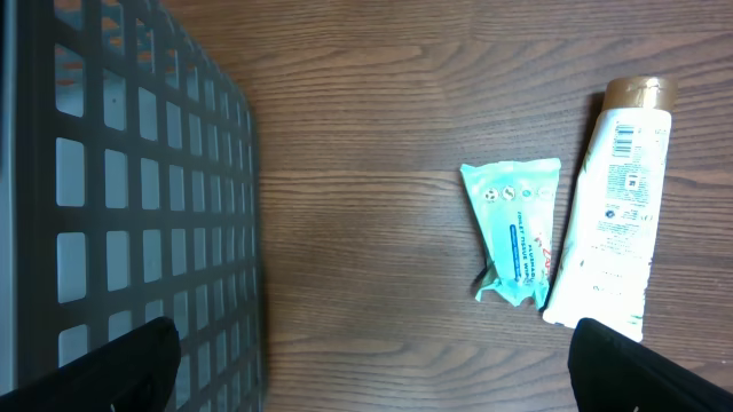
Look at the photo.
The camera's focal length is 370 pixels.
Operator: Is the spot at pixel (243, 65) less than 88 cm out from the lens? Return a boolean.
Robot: true
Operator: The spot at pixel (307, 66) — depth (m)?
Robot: 0.376 m
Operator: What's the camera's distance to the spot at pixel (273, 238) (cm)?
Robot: 37.6 cm
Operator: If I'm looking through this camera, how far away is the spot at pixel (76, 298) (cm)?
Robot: 14.0 cm
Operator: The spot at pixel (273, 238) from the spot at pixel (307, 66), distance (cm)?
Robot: 17.7 cm
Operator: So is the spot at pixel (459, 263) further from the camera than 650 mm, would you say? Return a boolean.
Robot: false
